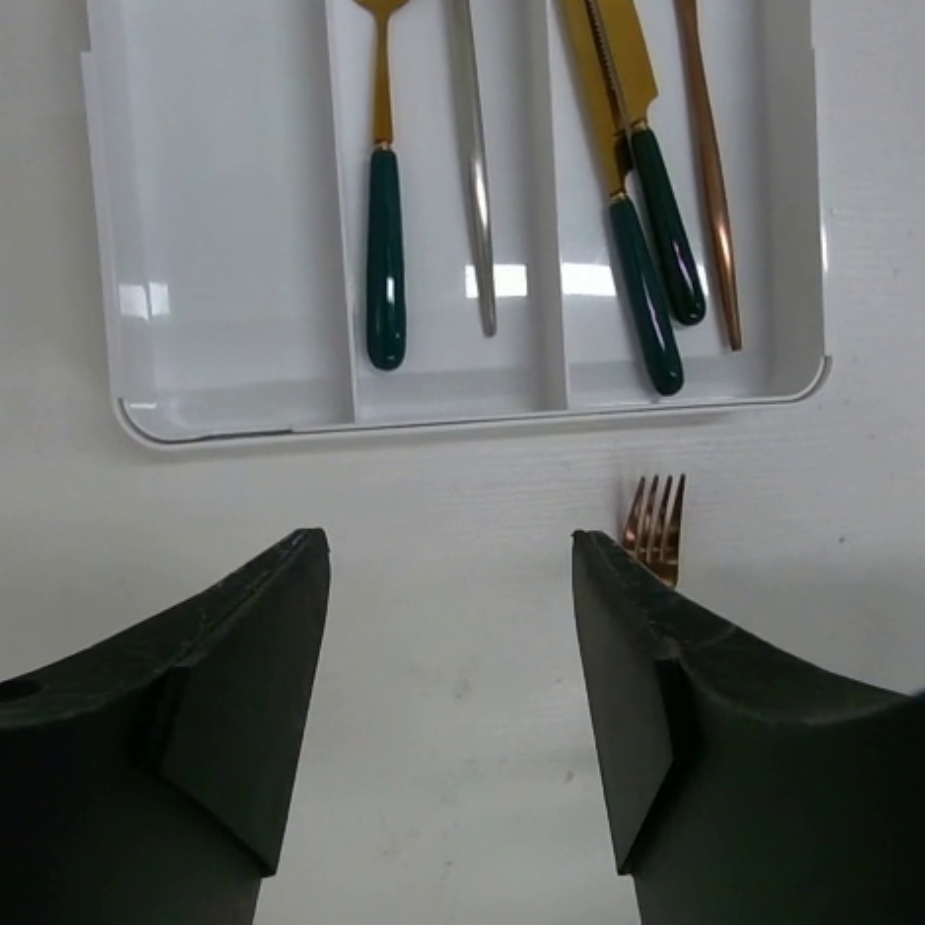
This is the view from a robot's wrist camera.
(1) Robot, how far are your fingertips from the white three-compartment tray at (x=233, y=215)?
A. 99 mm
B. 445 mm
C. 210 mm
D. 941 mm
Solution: C.
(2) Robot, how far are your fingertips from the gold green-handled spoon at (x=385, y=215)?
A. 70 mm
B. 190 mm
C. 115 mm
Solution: B.
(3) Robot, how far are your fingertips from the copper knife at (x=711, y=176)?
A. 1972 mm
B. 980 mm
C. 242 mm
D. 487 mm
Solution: C.
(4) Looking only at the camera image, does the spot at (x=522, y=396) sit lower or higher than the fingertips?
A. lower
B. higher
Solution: B.
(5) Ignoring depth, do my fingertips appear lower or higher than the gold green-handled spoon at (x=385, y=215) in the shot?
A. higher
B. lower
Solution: B.
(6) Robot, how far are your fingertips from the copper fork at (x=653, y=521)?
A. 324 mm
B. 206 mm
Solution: B.
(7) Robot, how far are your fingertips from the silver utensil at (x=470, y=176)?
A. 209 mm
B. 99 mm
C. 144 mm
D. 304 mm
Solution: A.
